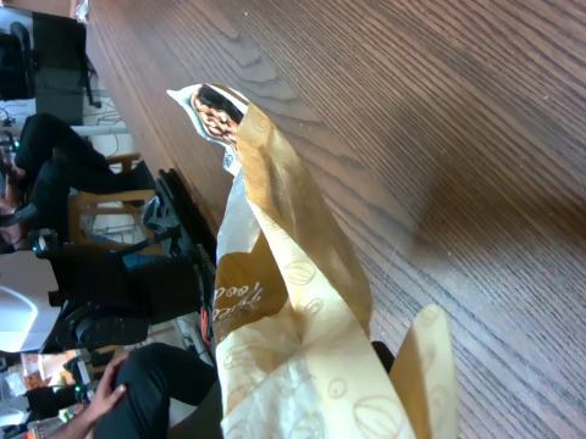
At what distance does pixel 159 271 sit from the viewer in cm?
39.5

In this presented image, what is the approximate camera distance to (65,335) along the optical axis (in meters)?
0.336

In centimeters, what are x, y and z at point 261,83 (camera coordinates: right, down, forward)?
(-2.6, -11.8, 34.6)

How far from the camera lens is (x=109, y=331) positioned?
35.4 cm

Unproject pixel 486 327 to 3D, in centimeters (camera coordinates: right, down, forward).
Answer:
(10.7, 6.0, 21.1)

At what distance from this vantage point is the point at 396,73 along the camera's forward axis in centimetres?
23.5

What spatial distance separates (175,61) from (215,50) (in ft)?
0.327

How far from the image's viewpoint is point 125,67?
613 mm

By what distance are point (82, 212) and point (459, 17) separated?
2119 millimetres

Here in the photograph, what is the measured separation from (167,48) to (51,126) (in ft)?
6.754

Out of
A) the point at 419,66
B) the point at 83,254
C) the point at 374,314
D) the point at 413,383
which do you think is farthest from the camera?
the point at 83,254

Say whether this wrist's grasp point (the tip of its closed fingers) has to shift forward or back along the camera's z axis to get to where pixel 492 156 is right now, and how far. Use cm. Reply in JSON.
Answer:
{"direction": "forward", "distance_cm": 10.0}

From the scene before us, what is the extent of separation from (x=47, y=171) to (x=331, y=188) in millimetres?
1979

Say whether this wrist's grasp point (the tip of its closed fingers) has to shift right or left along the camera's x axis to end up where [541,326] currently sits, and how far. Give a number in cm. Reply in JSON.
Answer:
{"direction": "right", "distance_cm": 11.6}

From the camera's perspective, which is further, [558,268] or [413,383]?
[558,268]

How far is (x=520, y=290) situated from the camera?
0.192 meters

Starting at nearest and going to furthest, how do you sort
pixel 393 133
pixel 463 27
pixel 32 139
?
pixel 463 27
pixel 393 133
pixel 32 139

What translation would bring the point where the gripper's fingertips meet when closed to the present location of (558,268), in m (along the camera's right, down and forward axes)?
(0.118, -0.011, 0.082)

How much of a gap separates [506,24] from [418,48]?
0.050 meters

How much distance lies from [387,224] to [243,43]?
220mm

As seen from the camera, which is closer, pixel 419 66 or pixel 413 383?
pixel 413 383

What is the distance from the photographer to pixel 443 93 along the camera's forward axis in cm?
21.1

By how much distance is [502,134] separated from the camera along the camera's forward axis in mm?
189

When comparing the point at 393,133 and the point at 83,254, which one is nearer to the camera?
the point at 393,133

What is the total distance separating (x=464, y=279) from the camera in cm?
21.7

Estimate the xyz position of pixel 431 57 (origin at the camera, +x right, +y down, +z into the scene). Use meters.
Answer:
(0.078, -0.091, 0.215)

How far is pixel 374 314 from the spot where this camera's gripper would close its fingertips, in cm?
19.2
